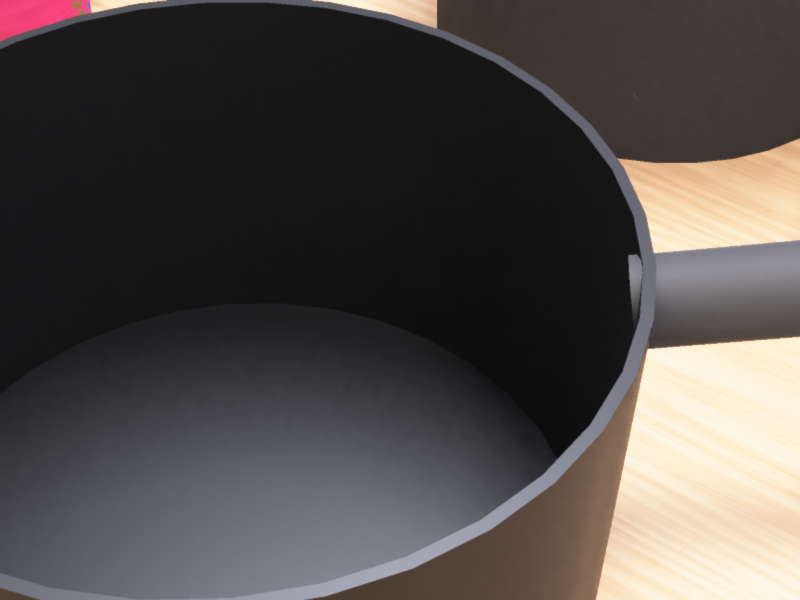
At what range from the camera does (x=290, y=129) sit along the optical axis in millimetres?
465

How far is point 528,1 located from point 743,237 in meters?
0.11

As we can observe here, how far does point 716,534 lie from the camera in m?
0.45

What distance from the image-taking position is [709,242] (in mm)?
540

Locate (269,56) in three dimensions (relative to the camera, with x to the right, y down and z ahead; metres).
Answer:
(-0.036, -0.067, 0.448)

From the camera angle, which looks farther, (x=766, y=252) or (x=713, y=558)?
(x=713, y=558)

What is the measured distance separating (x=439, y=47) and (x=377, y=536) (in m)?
0.13

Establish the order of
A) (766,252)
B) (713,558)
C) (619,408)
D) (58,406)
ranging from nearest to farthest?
(619,408)
(766,252)
(713,558)
(58,406)

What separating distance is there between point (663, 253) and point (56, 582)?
18.7 centimetres

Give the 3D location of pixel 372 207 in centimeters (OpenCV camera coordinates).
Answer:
(-0.8, -2.7, 47.7)

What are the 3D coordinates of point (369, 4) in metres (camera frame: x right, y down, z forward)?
(-0.012, -0.116, 0.638)

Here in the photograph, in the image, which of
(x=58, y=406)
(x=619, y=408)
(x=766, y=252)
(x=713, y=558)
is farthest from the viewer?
(x=58, y=406)

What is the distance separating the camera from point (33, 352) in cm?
48.7

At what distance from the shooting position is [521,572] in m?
0.33

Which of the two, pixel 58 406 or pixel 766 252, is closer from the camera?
pixel 766 252

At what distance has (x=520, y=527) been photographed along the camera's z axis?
0.32m

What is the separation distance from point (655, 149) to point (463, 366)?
124mm

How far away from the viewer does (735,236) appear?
1.781 ft

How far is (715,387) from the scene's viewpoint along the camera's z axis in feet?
1.62

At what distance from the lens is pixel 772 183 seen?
22.15 inches

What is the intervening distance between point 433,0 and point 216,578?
28.8cm

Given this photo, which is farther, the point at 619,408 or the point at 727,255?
the point at 727,255

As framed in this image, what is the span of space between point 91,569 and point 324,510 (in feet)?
0.21
